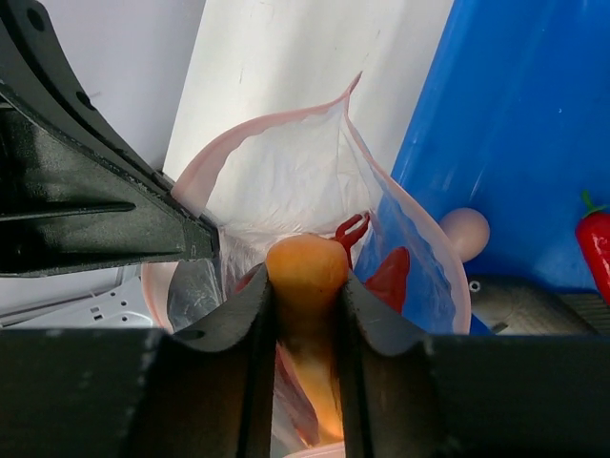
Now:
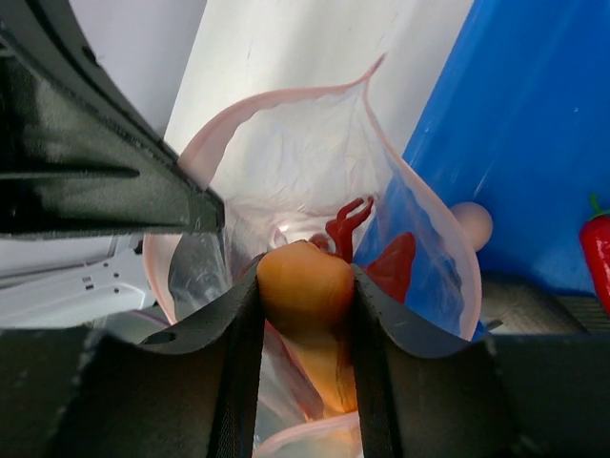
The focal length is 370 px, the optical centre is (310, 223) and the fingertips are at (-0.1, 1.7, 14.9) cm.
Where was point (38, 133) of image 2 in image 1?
[38, 175]
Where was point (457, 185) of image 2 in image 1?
[451, 192]
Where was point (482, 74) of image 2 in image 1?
[465, 82]
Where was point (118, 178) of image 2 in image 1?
[115, 212]
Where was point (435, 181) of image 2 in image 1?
[429, 190]
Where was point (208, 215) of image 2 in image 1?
[202, 241]
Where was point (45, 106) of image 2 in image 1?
[44, 150]
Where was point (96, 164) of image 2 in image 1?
[94, 201]
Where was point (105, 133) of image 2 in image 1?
[100, 171]
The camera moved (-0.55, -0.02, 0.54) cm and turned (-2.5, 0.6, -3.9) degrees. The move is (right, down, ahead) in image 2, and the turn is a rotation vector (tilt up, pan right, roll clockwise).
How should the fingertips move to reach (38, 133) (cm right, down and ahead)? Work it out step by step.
Match in image 1: (38, 175)
Lens distortion: small
Without the rotation = (38, 175) rotated by (2.5, -0.6, 3.9) degrees = (34, 139)
Shift in y = 139 - 133 = 6 px, too small to triangulate
Estimated depth ~ 13.4 cm
Right of the camera ~ -10.0 cm
Down from the camera ~ -3.3 cm
Offset = (right, down, depth) - fingertips = (-10.0, -3.3, 13.4) - (-0.1, 1.7, 14.9) = (-9.9, -5.0, -1.5) cm
Between the fingers? no
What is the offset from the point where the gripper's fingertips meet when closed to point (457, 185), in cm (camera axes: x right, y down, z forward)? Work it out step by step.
Match in image 1: (451, 192)
Lens distortion: small
Without the rotation = (451, 192) rotated by (2.5, -0.6, 3.9) degrees = (449, 185)
Shift in x = 449 - 457 = -8 px, too small to triangulate
Estimated depth ~ 35.3 cm
Right of the camera = (x - centre x) * depth / focal length = (457 - 310) * 35.3 / 370 = 14.0 cm
Down from the camera = (y - centre y) * depth / focal length = (185 - 223) * 35.3 / 370 = -3.6 cm
Offset = (right, down, depth) - fingertips = (14.0, -3.6, 35.3) - (-0.1, 1.7, 14.9) = (14.1, -5.3, 20.4) cm
Between the fingers? no
